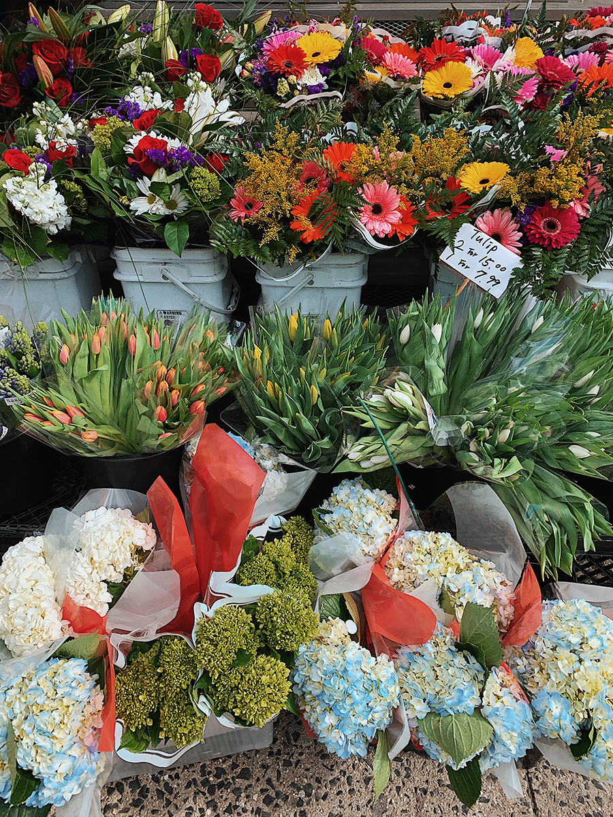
Q: How far does the flower bouquet @ (126,381) lie from the point of view of this shot, in centimetres? A rough figure will do.
A: 123 centimetres.
Q: Camera distance of the white flower cluster @ (449,572), in centimetres? A rough figure will do.
A: Looks like 112 centimetres.
Q: How far are the flower bouquet @ (126,381) and the green hydrangea @ (138,690) from each other, in centimetres? A rough figure will do.
A: About 54 centimetres, straight-line.
Q: is the green hydrangea @ (138,690) closer than 69 centimetres to the camera
A: No.
Q: Could you tell me how far apart the handwritten price sign @ (481,260) and the black bucket @ (134,470) really are, in centimetres? A rough figure will do.
A: I get 85 centimetres.
